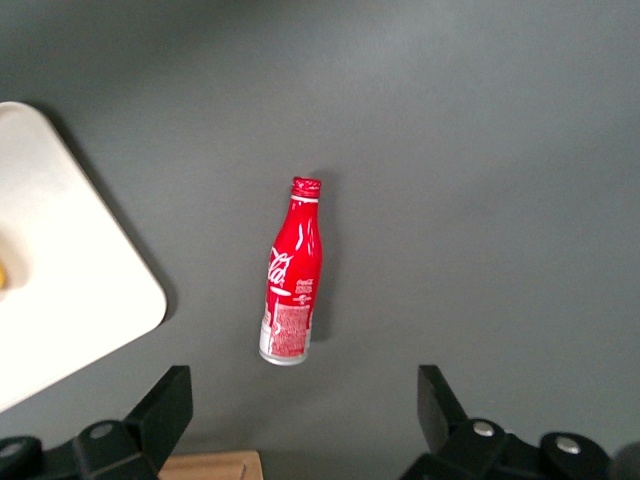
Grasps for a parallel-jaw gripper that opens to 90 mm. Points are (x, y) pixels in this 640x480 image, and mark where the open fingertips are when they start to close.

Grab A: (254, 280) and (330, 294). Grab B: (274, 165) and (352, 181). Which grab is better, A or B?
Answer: A

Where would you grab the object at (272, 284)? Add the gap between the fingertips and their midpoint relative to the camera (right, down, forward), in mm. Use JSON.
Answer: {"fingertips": [[259, 263], [331, 273]], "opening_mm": 71, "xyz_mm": [-29, 27, 380]}

